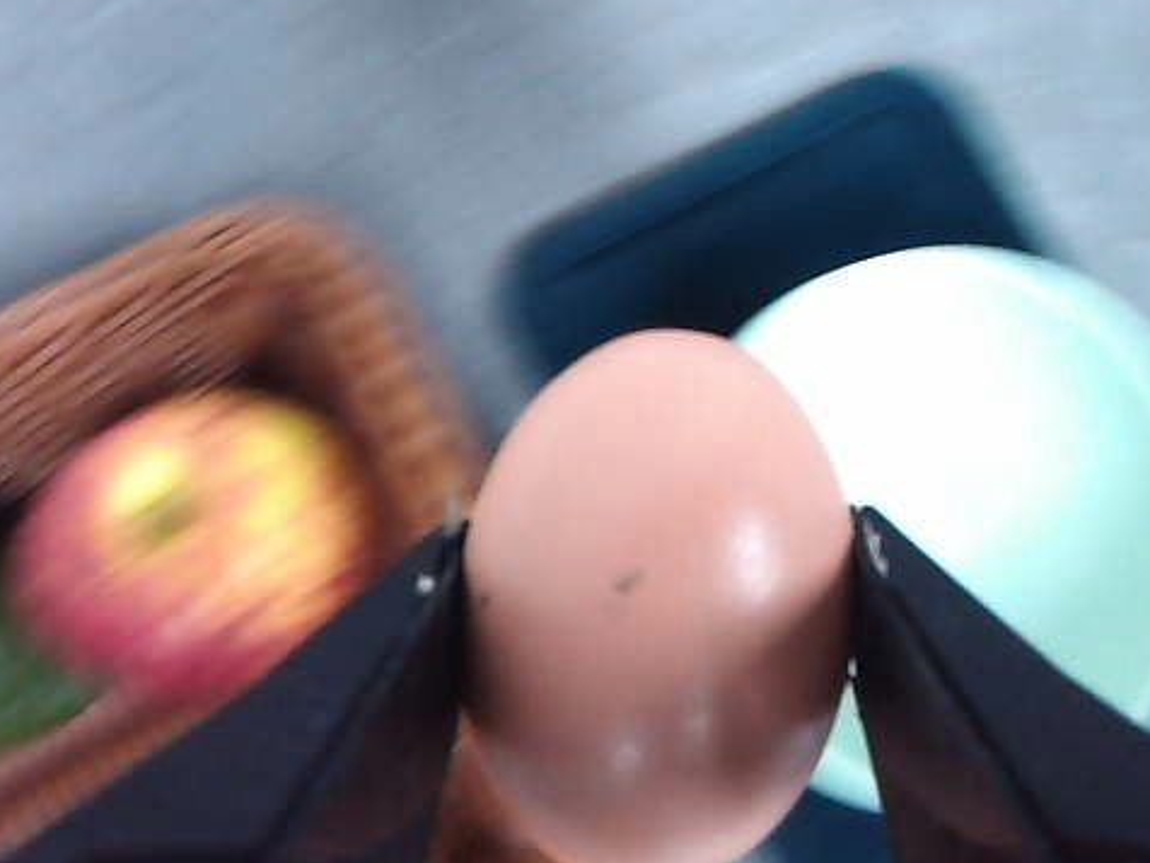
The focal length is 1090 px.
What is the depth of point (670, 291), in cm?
34.8
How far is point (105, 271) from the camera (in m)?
0.28
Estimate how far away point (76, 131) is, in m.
0.35
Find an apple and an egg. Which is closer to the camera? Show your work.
Apple: at (196, 540), depth ≈ 24.7 cm
Egg: at (660, 542), depth ≈ 10.6 cm
Comparison: 10.6 < 24.7
Closer: egg
